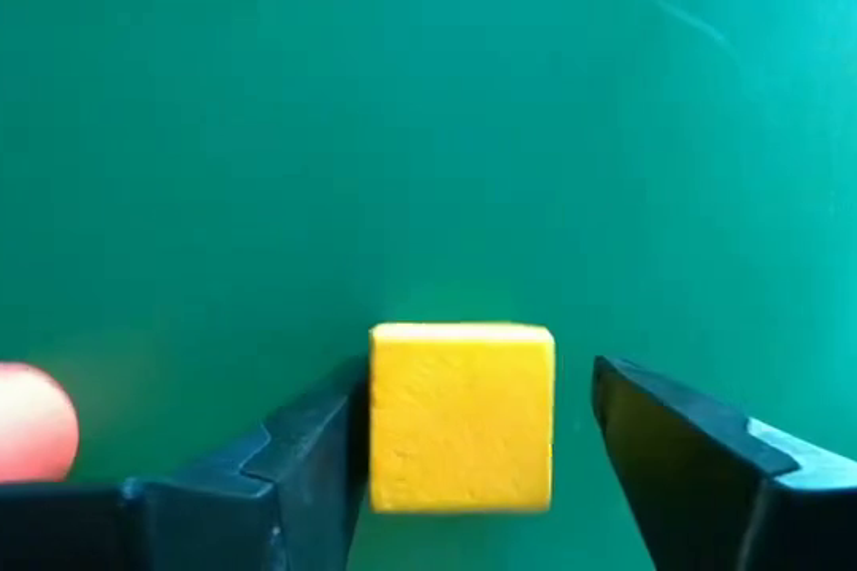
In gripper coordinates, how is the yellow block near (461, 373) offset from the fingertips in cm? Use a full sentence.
Your fingertips get to the yellow block near (461, 373) if you move the hand 0.8cm left, 1.5cm up and 2.5cm back.
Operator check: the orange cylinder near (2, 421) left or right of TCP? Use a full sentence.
To line up with the orange cylinder near (2, 421), the gripper must shift left.
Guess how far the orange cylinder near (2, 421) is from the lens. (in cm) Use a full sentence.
The camera is separated from the orange cylinder near (2, 421) by 8.9cm.
